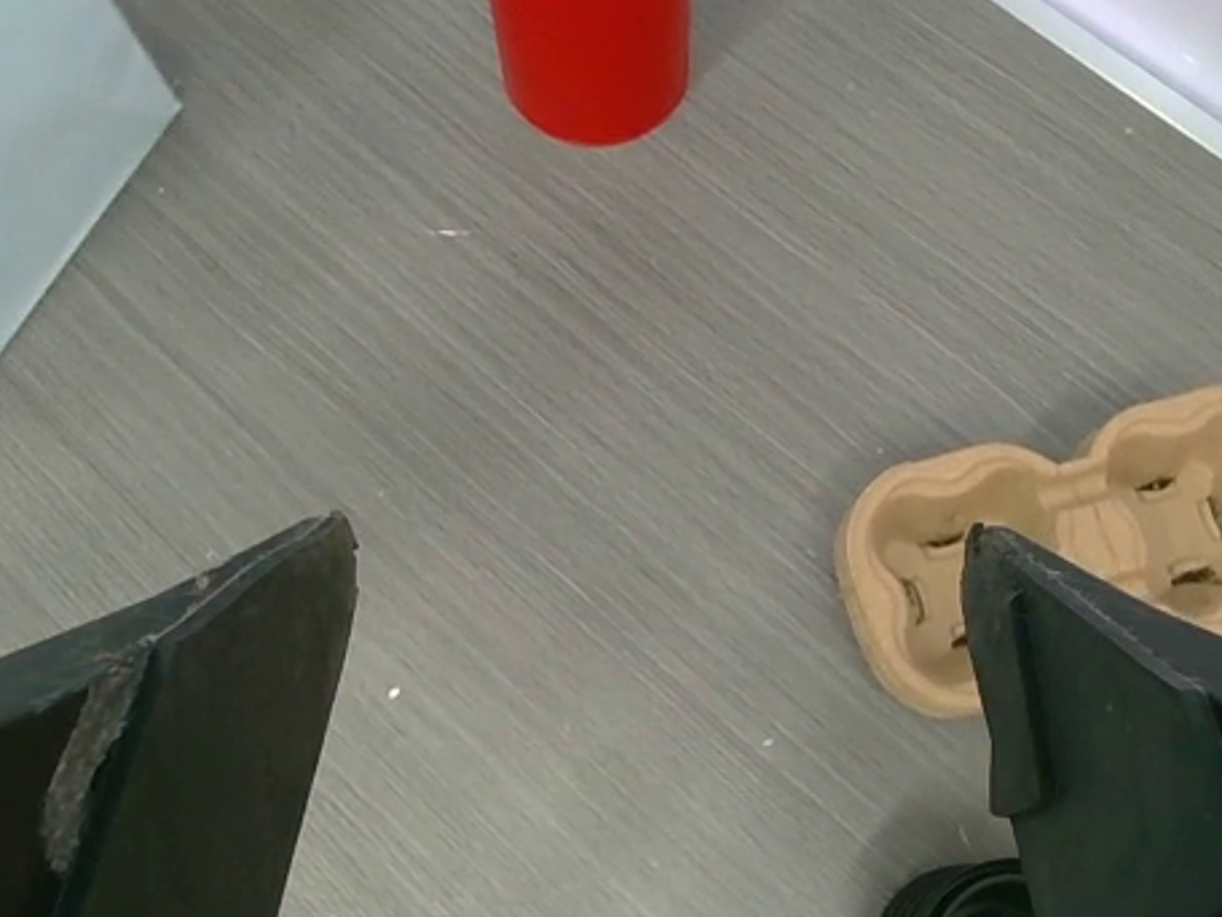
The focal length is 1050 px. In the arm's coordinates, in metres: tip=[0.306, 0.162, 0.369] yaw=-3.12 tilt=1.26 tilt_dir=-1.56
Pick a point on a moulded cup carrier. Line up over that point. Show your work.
Moulded cup carrier: at (1097, 540)
Where the gripper would land: (645, 751)
Error right in the image ≈ 0.189 m
Error up in the image ≈ 0.080 m
Image right, in the arm's axes = (cos(yaw), sin(yaw)) = (cos(-3.12), sin(-3.12)) = (-1.000, -0.022)
Image up, in the arm's axes = (-sin(yaw), cos(yaw)) = (0.022, -1.000)
Move = error right × image right + error up × image up = 0.189 × (-1.000, -0.022) + 0.080 × (0.022, -1.000) = (-0.187, -0.084) m
Target = tip + move = (0.306, 0.162) + (-0.187, -0.084) = (0.119, 0.078) m
Distance to move = √((-0.187)² + (-0.084)²) = 0.205 m
Lined up to begin with (within 0.02 m)? 0.205 ≥ 0.02, so no
